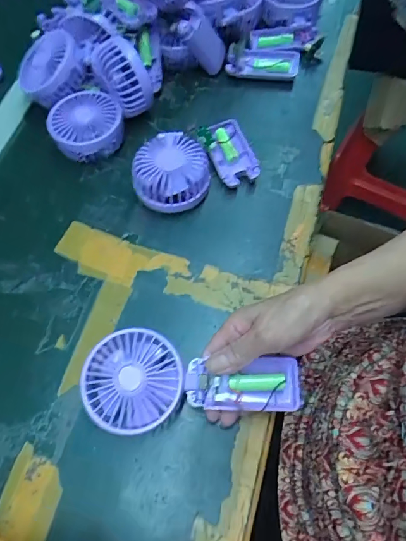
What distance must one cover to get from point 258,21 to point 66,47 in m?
0.290

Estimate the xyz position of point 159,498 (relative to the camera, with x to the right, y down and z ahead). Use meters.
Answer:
(-0.037, 0.195, 0.328)

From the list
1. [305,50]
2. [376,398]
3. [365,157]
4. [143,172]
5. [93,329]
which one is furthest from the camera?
[365,157]

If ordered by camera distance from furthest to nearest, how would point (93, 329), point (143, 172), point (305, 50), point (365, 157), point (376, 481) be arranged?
point (365, 157) → point (305, 50) → point (143, 172) → point (93, 329) → point (376, 481)

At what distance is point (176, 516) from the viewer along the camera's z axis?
0.321 m

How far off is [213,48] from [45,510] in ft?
1.839

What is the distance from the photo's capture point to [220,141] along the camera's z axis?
47.4 centimetres

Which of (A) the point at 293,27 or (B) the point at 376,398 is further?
(A) the point at 293,27

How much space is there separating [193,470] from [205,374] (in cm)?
8.5

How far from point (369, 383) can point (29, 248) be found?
382 mm

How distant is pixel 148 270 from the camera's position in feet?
1.389

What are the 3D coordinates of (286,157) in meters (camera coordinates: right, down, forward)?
(0.103, -0.140, 0.493)

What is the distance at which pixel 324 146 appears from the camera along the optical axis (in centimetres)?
49.2

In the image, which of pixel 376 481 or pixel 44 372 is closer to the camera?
pixel 376 481

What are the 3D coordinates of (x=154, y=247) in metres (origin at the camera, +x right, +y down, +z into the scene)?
(-0.055, -0.026, 0.440)

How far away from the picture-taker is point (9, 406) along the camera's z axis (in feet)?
1.185

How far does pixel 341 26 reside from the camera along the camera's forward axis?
1.953ft

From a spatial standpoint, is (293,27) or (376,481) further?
(293,27)

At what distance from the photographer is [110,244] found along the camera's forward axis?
43.9cm

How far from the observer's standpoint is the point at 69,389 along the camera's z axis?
1.197 ft

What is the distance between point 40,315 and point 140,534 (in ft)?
0.735

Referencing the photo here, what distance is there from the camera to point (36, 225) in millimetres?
456

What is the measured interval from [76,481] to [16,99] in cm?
45.6
